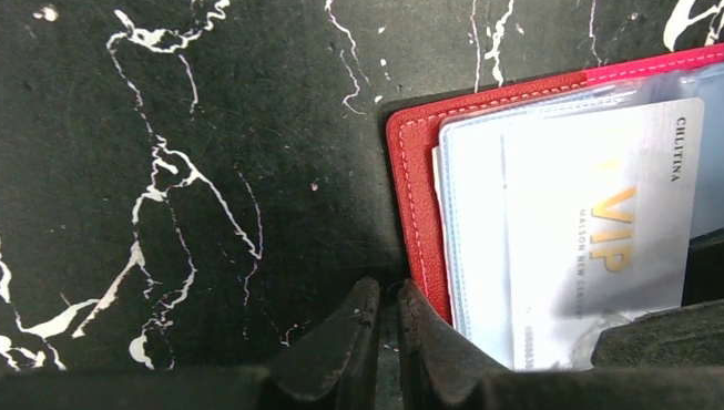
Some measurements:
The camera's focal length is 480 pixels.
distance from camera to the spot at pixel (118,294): 13.8 centimetres.
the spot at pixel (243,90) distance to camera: 12.2 centimetres.
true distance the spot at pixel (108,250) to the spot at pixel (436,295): 9.3 centimetres.
